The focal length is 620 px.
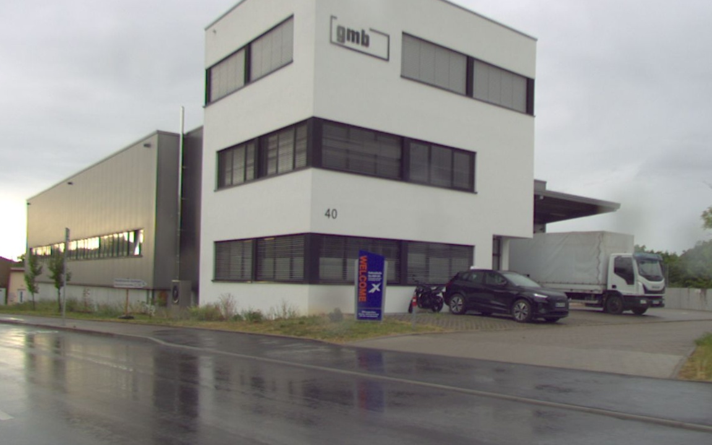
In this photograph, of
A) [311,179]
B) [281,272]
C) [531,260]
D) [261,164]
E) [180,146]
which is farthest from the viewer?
[180,146]

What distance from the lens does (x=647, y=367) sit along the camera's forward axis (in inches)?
371

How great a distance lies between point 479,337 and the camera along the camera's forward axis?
14864 mm

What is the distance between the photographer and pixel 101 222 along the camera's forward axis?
38179 mm

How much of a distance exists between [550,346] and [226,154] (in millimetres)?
17381

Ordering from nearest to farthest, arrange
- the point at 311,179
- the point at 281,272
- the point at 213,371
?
the point at 311,179, the point at 281,272, the point at 213,371

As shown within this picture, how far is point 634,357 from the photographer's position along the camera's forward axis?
10326mm

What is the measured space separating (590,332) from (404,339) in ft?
18.4

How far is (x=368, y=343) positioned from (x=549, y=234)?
16.2 m

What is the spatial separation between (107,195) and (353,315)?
22.1 metres

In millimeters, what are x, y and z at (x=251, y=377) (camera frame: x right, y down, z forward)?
(-3876, 5618, 22878)

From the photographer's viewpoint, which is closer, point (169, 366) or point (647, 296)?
point (647, 296)

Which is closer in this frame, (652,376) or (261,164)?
(652,376)

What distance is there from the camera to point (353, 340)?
1472cm

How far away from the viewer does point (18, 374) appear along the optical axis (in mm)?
10686

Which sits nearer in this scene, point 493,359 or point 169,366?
point 493,359

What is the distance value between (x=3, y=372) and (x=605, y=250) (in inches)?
867

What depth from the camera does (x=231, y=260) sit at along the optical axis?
1000 inches

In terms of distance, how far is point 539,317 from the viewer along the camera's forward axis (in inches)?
731

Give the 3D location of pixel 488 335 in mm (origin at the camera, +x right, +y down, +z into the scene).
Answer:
(3343, 2781, 15241)

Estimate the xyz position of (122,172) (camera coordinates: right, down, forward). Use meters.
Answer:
(-12.70, -2.61, 34.97)

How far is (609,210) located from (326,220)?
75.1 feet

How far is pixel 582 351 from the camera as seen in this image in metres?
11.4
